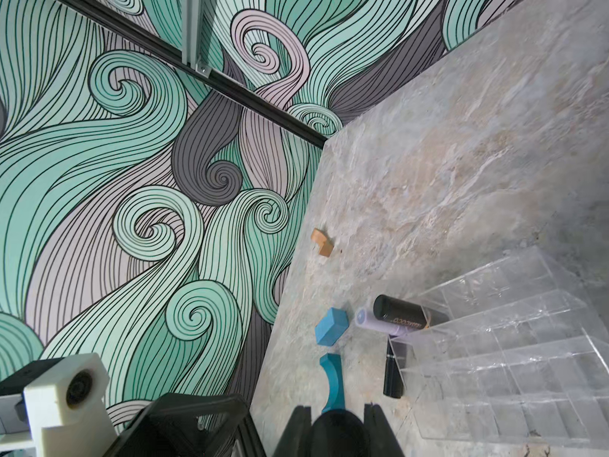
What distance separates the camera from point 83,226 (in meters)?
0.56

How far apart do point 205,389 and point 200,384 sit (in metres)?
0.02

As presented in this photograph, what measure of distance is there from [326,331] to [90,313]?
47.6 centimetres

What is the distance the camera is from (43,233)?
1.754 ft

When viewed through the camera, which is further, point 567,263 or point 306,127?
point 306,127

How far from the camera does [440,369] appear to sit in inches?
9.52

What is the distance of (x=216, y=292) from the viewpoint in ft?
2.17

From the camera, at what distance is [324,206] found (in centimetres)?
54.7

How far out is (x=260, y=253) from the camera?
71.6 centimetres

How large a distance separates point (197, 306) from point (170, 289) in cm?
6.9

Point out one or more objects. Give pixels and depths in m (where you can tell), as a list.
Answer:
- teal arch [331, 382]: 0.377 m
- black lipstick [408, 312]: 0.245 m
- lilac lipstick [379, 325]: 0.246 m
- clear organizer [515, 347]

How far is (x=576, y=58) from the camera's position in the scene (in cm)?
19.0

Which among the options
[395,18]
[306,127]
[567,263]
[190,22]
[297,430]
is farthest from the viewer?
[306,127]

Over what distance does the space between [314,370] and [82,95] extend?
0.69 meters

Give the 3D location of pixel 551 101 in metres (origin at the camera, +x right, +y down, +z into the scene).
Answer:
(0.220, -0.106, 0.202)

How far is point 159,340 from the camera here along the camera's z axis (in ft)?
1.98

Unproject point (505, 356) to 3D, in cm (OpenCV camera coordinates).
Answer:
(16.6, 9.9, 19.4)

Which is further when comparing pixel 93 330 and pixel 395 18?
pixel 93 330
